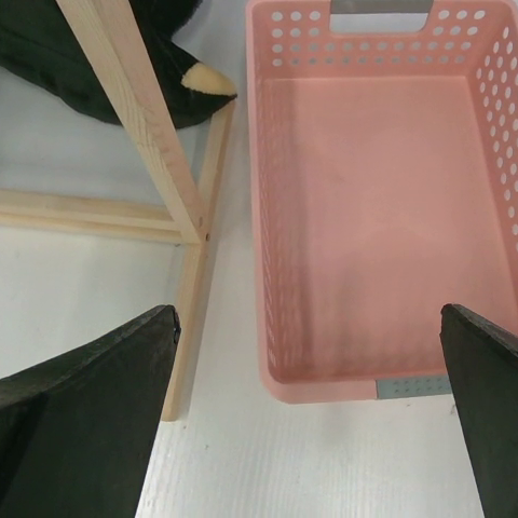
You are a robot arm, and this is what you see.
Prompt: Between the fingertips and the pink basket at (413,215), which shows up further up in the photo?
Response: In the photo, the pink basket at (413,215) appears further up.

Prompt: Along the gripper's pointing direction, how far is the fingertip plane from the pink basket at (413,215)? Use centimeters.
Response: Approximately 19.1 cm.

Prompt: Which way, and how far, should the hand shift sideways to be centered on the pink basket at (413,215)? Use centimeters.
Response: Just about 8.6 cm right.

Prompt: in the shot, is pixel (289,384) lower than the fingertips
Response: Yes.

